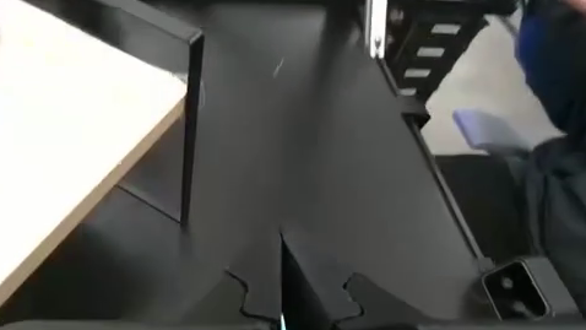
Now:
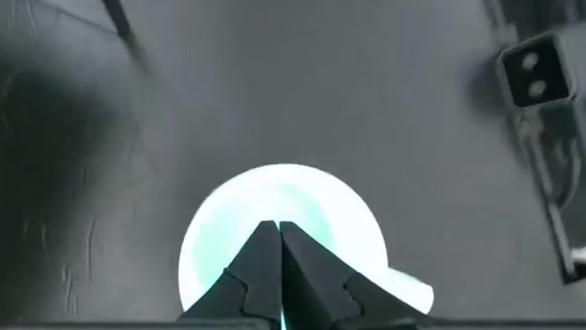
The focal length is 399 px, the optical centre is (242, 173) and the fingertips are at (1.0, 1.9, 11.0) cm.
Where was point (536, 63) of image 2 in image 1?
[512, 286]
